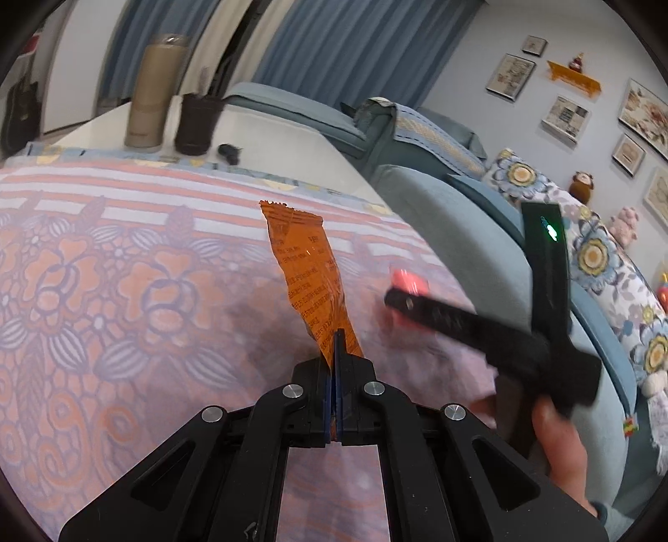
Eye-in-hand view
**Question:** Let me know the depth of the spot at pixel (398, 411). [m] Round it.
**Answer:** 0.07

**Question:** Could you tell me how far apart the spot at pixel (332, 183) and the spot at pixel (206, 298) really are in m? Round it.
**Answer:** 0.36

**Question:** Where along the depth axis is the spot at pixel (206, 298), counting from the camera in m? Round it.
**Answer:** 0.16

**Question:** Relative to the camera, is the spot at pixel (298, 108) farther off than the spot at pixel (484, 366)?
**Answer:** yes

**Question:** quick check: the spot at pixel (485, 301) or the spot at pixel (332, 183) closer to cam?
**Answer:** spot at pixel (332, 183)

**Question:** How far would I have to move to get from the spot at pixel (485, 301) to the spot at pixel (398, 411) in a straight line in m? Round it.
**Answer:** 0.65

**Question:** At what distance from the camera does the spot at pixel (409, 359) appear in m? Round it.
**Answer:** 0.21

